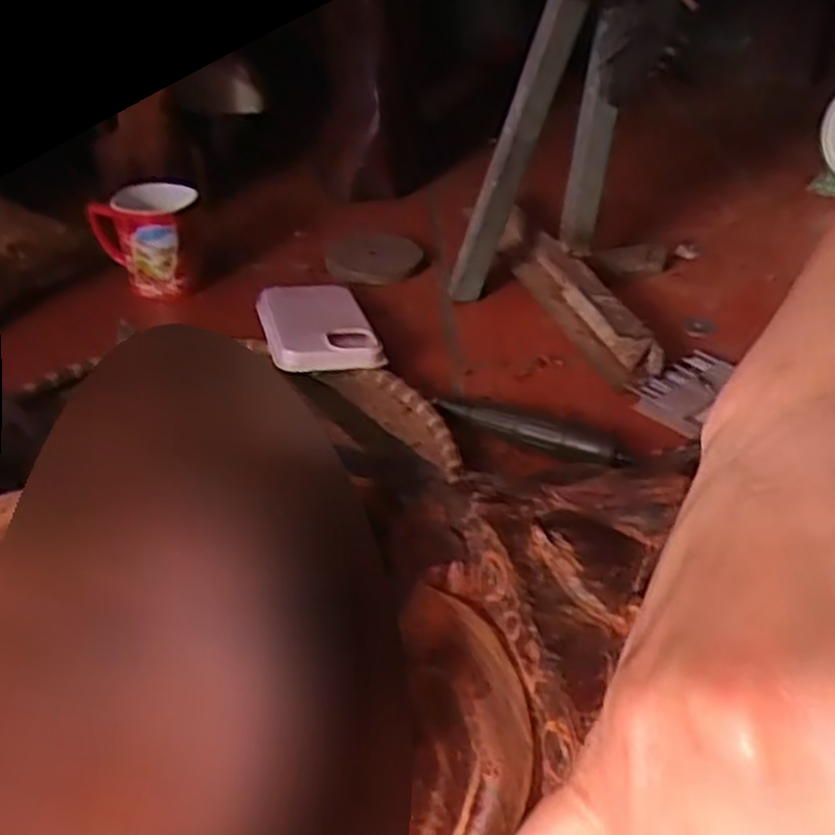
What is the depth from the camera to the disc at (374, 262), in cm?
85.5
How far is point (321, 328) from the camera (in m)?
0.716
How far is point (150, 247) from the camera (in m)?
0.754
